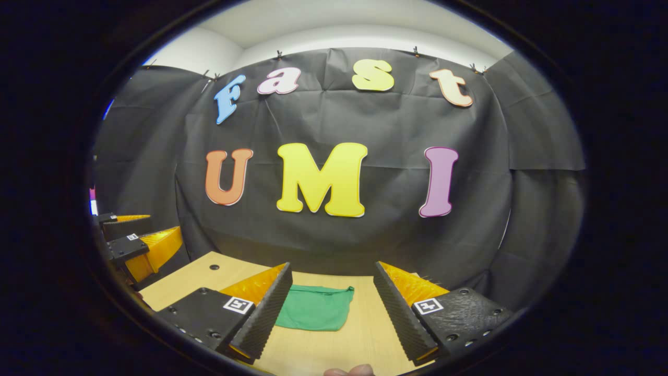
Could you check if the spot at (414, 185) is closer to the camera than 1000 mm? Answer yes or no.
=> yes
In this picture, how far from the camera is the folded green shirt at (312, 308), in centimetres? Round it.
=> The camera is 45 cm from the folded green shirt at (312, 308).
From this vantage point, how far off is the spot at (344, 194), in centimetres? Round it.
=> Roughly 62 cm from the viewpoint.
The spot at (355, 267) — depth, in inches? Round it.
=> 26 in or so.
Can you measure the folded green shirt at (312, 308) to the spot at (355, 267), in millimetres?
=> I'd say 292 mm.
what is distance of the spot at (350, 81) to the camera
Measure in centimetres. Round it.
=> I'd estimate 64 cm.
